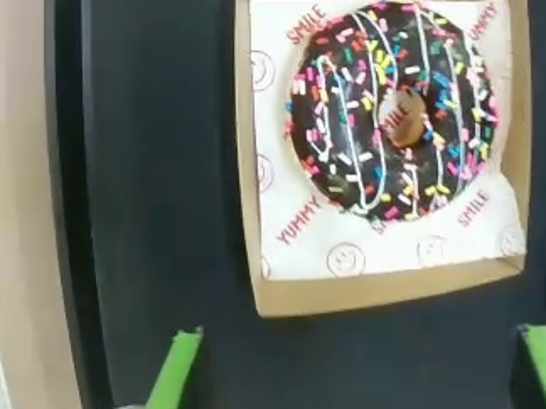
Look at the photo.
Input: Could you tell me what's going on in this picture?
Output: A round donut with dark icing, white drizzle and colourful sprinkles sits on printed paper in a box on a dark surface, with green-tipped gripper fingers at the bottom of the view.
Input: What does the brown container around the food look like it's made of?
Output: Cardboard
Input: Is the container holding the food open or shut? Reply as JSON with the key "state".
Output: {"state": "open"}
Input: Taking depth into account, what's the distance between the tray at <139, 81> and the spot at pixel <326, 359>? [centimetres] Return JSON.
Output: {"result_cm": 16.1}
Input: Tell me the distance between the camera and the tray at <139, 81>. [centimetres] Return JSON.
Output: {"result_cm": 25.5}
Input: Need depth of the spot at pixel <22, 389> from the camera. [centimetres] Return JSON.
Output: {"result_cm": 27.2}
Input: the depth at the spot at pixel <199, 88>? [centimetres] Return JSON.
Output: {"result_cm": 26.1}
